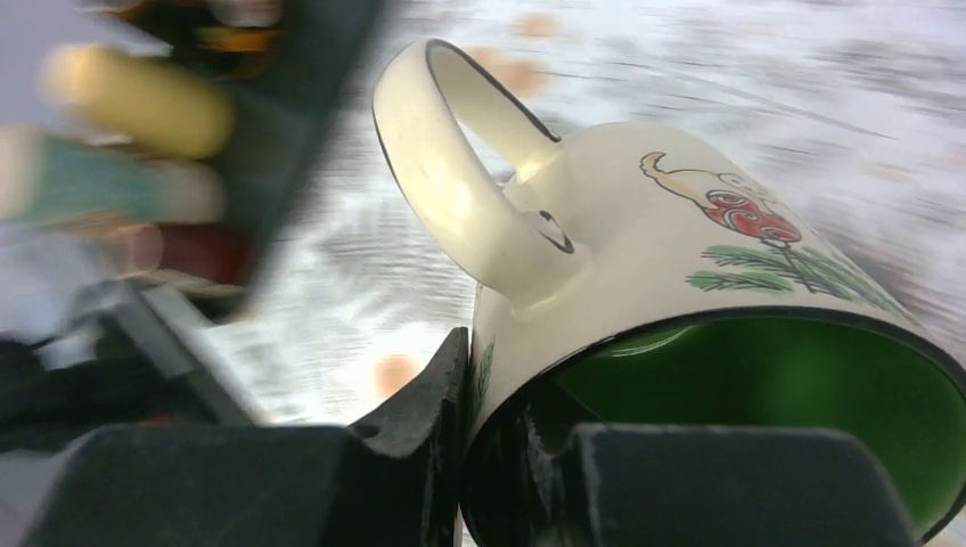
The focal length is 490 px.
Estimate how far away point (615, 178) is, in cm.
12.0
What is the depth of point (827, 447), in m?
0.033
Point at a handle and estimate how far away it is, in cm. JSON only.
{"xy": [512, 247], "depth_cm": 8.9}
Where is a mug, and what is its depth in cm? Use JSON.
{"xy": [676, 310], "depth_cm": 7.7}
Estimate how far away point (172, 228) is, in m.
0.394
